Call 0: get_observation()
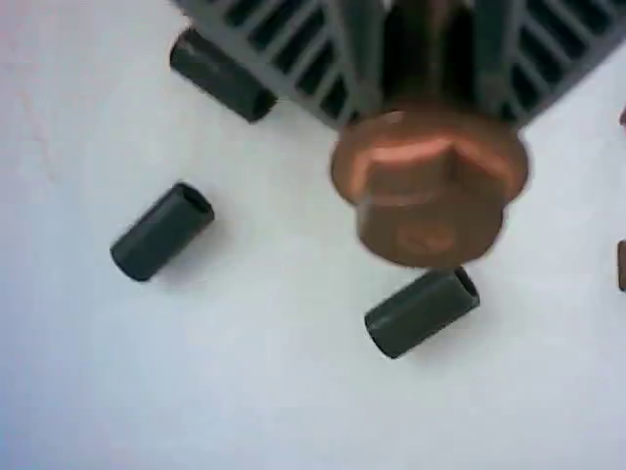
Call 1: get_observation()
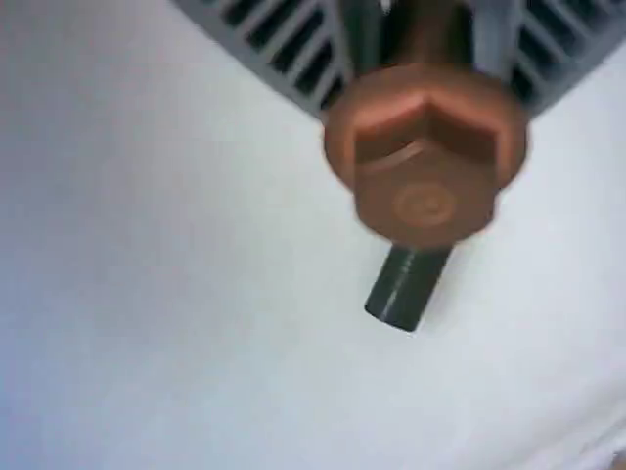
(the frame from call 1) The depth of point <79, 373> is 0.309 metres.
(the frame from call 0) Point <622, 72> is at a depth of 0.359 metres.
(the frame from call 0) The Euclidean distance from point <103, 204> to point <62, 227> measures 0.029 metres.
